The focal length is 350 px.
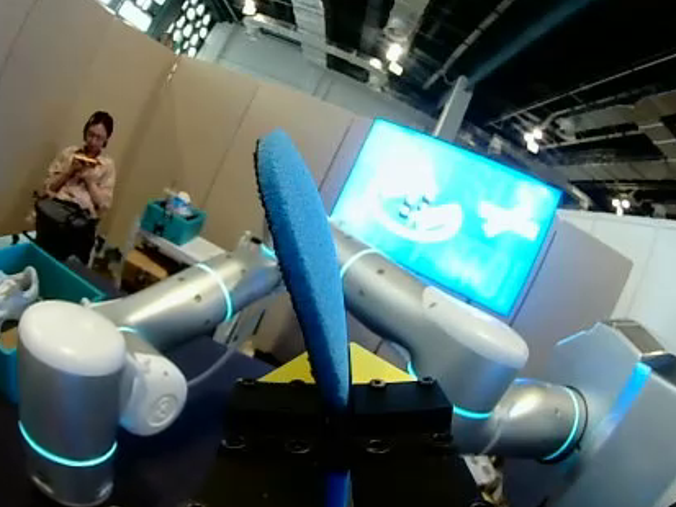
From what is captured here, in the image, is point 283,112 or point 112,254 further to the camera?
point 112,254

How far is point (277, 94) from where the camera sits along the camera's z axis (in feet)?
7.491

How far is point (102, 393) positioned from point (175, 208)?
191.0 cm

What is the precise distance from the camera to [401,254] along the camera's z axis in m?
1.691

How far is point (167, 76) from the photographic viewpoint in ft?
7.970

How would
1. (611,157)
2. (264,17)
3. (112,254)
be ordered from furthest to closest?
(264,17) → (611,157) → (112,254)

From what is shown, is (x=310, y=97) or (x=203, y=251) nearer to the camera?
(x=203, y=251)

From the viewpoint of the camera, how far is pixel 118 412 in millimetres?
233

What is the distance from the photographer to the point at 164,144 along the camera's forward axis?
2.389m

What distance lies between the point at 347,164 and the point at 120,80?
1878mm

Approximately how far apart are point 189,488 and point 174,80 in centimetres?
282.8

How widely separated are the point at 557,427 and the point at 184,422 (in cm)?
73.2

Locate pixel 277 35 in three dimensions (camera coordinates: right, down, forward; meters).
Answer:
(-1.438, -5.021, 6.791)

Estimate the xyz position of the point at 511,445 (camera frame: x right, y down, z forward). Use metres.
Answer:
(0.219, 0.256, 0.358)

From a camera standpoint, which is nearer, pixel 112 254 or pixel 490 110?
pixel 112 254

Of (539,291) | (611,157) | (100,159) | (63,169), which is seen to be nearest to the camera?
(63,169)

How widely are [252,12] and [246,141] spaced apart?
6.220 metres

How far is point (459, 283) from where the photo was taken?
1.570 meters

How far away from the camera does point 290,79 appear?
22.890 ft

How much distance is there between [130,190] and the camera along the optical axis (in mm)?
2429

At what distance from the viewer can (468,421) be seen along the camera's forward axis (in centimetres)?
34.4

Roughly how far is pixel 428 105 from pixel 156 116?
6.167 meters

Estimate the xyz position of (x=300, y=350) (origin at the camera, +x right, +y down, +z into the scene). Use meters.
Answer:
(-0.262, 0.688, 2.364)
